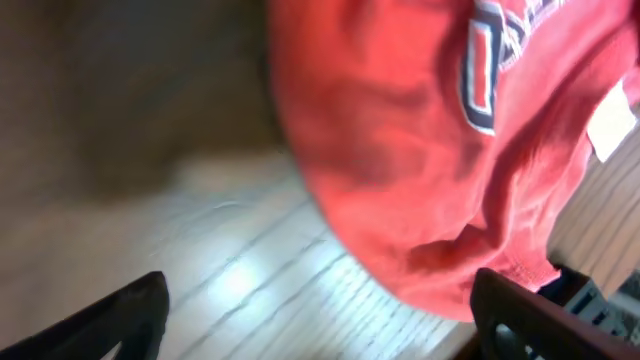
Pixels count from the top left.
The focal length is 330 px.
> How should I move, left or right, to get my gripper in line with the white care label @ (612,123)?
right
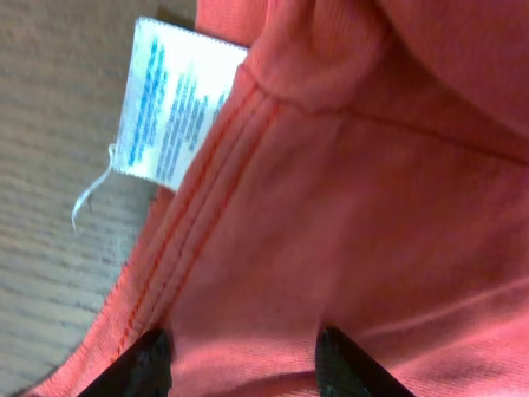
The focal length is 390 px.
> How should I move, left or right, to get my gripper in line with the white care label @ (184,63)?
left
